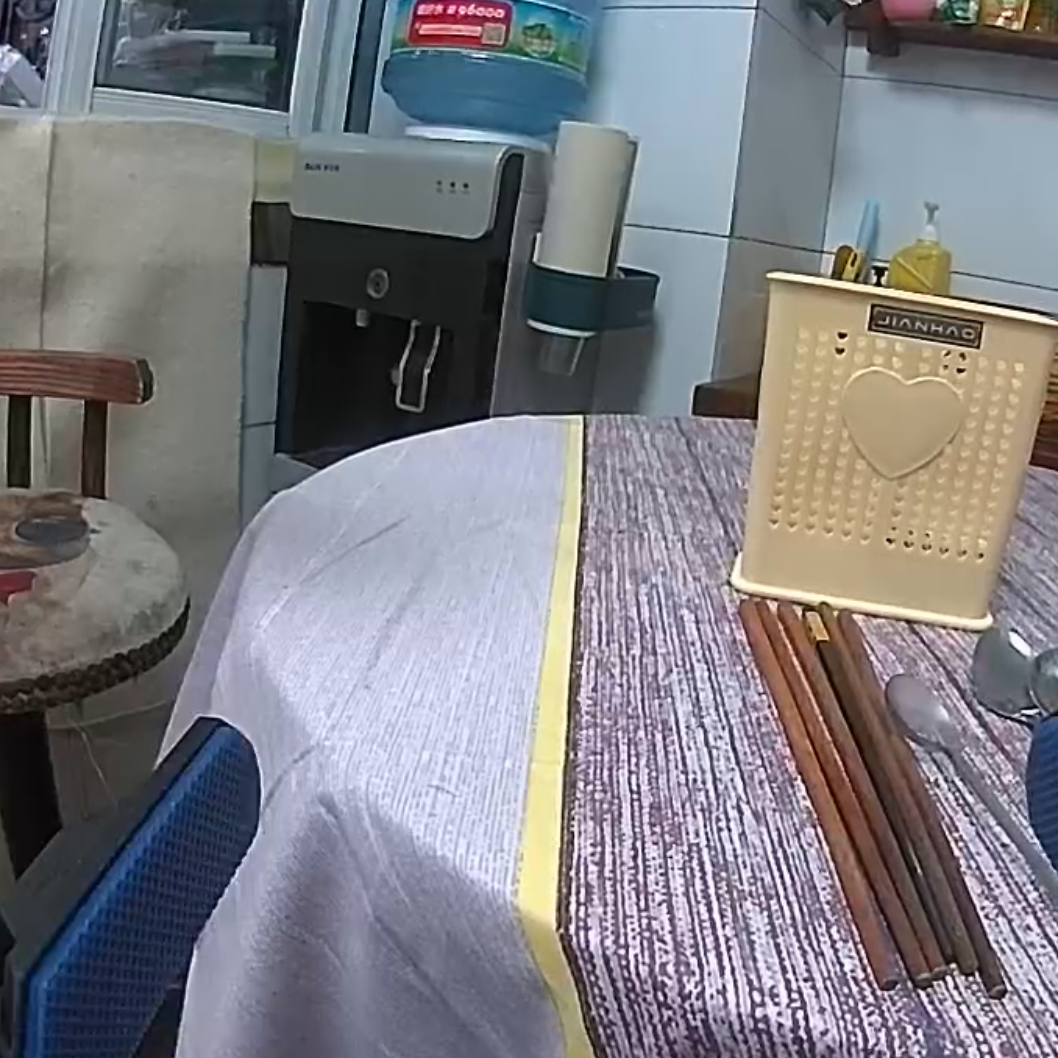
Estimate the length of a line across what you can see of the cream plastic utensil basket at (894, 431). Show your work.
Actual size ≈ 12.7 cm
Opposite edges: (756, 432), (1022, 473)
Size in pixels = √((1022 − 756)² + (473 − 432)²) = 269 px
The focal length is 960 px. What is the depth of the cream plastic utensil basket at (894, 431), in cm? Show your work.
Depth = focal length × actual size ÷ size in pixels = 960 × 12.7 ÷ 269 = 45.3 cm
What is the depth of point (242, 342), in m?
1.107
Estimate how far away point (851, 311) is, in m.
0.420
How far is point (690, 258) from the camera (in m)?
1.187
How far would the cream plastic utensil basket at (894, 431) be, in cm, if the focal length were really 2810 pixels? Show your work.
Depth = focal length × actual size ÷ size in pixels = 2810 × 12.7 ÷ 269 = 132.7 cm
